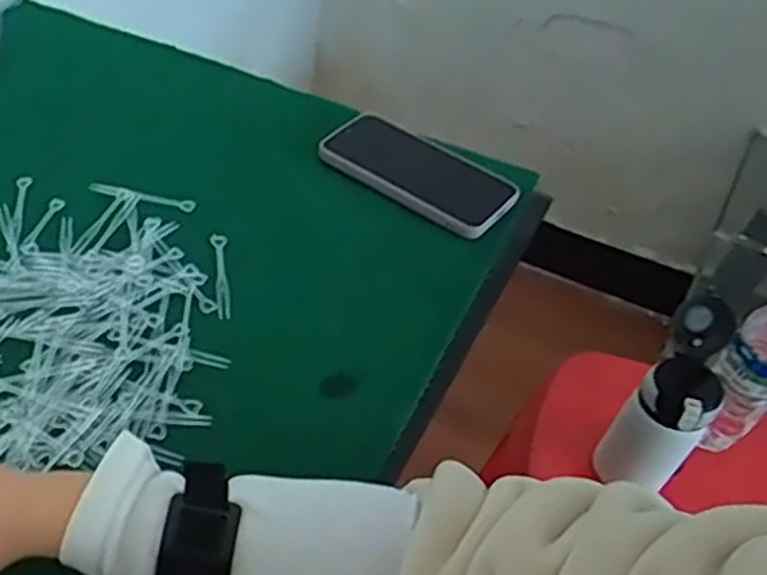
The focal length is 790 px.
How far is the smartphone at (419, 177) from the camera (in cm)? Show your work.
Edge pixels: (332, 131), (501, 218)
True size across the view ~ 15.8 cm
Size in the image = sqrt((501 - 332)**2 + (218 - 131)**2) = 190 px
Distance from the camera = focal length * true size / size in the image = 790 * 15.8 / 190 = 65.7 cm
